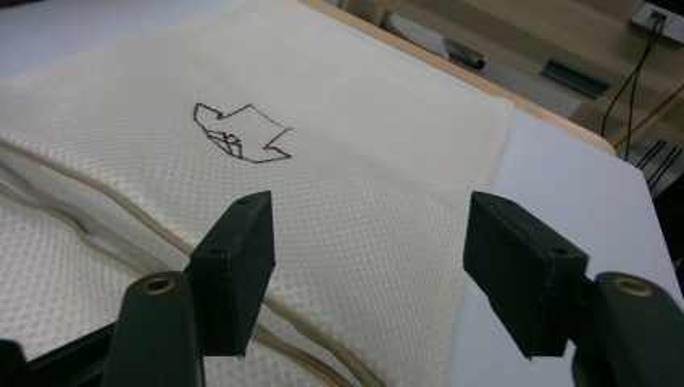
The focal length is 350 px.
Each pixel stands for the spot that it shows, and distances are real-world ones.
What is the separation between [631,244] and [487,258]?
0.254m

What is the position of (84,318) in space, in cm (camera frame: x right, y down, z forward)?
(-9.7, 4.8, 13.2)

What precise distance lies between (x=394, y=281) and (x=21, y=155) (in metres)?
0.168

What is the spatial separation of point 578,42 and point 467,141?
1184mm

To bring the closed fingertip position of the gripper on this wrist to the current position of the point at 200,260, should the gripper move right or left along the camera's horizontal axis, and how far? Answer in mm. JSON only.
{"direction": "left", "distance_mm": 36}

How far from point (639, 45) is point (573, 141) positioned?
3.559ft

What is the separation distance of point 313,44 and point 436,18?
1.163 m

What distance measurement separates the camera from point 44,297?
13.6cm

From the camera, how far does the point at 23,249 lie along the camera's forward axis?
0.148 m

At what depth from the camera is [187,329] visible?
0.178 feet

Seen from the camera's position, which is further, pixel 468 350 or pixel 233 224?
pixel 468 350

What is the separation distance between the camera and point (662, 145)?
1.259m

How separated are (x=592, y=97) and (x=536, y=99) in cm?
66.7

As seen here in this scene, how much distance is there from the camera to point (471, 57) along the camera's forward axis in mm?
1941

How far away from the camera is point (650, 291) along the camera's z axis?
0.199 feet

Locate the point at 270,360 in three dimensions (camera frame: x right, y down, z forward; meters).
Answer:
(-0.026, 0.061, 0.127)

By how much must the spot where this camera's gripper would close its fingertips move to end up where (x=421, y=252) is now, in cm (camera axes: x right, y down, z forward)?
(3.3, 2.4, 7.0)

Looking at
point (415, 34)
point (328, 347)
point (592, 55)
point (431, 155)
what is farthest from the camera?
point (415, 34)

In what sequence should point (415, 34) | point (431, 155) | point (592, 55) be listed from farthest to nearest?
1. point (415, 34)
2. point (592, 55)
3. point (431, 155)

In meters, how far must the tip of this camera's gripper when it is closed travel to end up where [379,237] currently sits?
0.066

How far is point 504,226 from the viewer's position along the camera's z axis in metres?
0.082

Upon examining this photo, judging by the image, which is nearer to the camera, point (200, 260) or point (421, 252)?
point (200, 260)

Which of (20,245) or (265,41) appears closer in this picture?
(20,245)

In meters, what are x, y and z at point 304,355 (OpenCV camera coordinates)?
(-0.014, 0.060, 0.129)

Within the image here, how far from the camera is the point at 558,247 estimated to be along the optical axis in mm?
70

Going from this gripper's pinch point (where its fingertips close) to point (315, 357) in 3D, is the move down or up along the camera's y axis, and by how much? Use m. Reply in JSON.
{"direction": "down", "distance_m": 0.054}

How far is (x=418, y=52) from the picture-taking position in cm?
45.9
